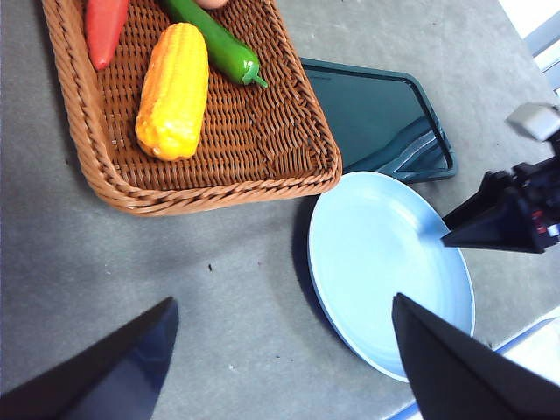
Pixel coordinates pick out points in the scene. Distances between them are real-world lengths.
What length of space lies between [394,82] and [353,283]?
1.054 feet

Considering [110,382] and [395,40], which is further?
[395,40]

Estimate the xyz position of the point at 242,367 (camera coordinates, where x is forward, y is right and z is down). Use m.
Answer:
(0.286, -0.032, 0.113)

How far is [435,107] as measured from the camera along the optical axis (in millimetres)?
592

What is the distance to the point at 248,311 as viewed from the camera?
306 millimetres

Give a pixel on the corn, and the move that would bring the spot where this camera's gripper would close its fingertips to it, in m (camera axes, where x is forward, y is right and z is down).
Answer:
(174, 93), offset (0.155, -0.079, -0.111)

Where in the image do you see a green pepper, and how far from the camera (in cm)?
[215,39], 35.3 cm

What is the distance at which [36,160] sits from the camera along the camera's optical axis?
0.893 ft

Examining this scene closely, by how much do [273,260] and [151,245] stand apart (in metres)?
0.100

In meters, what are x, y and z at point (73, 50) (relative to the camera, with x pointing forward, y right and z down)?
(0.248, -0.132, -0.099)

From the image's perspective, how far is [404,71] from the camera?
23.21 inches

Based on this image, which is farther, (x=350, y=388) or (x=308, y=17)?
(x=308, y=17)

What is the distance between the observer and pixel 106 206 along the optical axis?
28.4cm

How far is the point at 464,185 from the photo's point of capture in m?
0.542

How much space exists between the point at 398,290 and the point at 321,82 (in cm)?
25.2

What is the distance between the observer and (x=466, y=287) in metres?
0.415

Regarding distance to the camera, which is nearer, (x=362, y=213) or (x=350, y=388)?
(x=350, y=388)

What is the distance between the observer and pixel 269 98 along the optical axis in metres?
0.364

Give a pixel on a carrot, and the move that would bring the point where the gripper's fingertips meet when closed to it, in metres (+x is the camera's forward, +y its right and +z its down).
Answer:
[103, 31], offset (0.175, -0.138, -0.164)

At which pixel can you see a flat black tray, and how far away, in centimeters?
(376,122), 49.2 centimeters

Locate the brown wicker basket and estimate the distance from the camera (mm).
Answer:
(219, 188), 259 mm

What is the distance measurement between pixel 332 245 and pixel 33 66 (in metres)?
0.282
